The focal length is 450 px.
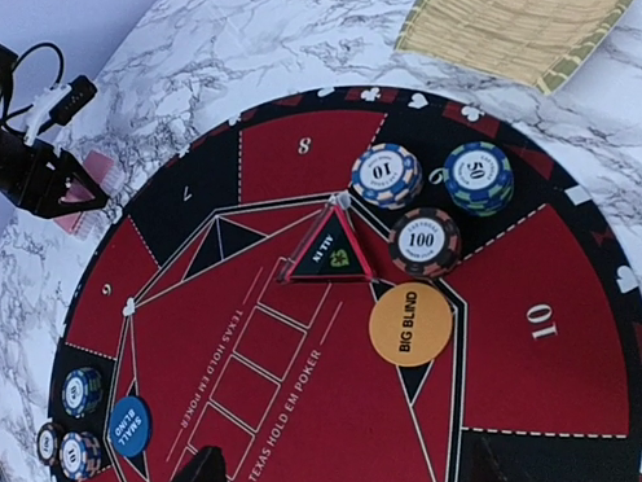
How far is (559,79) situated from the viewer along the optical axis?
232mm

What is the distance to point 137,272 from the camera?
0.370 metres

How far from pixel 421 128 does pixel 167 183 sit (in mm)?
238

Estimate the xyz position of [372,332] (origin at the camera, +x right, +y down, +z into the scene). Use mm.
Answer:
(29, 52, 253)

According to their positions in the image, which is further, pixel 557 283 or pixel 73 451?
pixel 73 451

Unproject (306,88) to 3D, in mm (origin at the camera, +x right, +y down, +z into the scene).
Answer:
(-14, -131, 372)

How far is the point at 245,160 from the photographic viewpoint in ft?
1.194

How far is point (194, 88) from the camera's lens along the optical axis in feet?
1.487

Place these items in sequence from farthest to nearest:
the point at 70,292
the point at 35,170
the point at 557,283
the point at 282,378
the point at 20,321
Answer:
the point at 20,321 → the point at 70,292 → the point at 35,170 → the point at 282,378 → the point at 557,283

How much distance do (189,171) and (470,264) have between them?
263 millimetres

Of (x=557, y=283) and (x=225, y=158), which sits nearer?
(x=557, y=283)

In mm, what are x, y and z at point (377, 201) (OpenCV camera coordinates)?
(34, -24, 265)

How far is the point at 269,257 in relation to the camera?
1.021 ft

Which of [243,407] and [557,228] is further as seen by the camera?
[243,407]

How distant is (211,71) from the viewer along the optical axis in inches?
17.87

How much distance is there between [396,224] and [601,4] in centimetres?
23.2

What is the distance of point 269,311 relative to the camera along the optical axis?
0.962ft

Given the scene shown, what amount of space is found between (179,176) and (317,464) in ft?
0.909

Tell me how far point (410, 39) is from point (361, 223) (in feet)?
0.471

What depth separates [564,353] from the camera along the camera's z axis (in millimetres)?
203

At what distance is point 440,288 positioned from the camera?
0.248m

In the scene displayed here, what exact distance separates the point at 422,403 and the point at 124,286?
0.275m

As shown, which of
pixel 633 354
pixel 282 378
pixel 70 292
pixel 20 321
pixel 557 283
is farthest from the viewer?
pixel 20 321
